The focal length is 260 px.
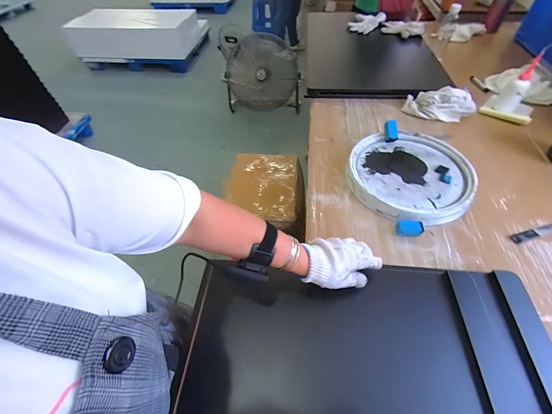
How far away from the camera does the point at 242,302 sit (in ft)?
1.598

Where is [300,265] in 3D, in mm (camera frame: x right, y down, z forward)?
(38, 90, 411)

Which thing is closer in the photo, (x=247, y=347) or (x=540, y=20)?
(x=247, y=347)

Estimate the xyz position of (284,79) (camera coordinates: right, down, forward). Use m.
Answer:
(0.074, -1.061, 2.210)

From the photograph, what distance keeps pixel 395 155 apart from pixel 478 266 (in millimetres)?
333

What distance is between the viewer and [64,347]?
0.552ft

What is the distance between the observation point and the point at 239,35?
2243 mm

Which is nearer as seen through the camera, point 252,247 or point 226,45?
point 252,247

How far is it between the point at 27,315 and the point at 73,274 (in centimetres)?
4.0

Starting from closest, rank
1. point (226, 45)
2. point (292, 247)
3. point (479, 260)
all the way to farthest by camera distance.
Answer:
point (292, 247)
point (479, 260)
point (226, 45)

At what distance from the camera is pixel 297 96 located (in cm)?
225.4

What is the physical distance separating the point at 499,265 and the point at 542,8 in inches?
48.11

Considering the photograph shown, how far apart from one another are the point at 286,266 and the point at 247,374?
22.5cm

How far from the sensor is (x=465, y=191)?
2.006ft

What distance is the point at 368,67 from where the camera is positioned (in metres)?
1.294

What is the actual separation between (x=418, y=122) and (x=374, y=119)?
0.463 ft

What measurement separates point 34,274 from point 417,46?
147.2 centimetres

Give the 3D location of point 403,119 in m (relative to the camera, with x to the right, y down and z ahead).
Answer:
(0.416, -0.286, 0.862)

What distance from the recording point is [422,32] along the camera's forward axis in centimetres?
114.9

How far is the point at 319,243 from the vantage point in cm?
44.9

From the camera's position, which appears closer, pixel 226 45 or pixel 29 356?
pixel 29 356

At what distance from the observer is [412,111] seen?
2.808 ft

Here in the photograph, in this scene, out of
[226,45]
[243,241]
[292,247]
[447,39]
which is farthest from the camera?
[226,45]
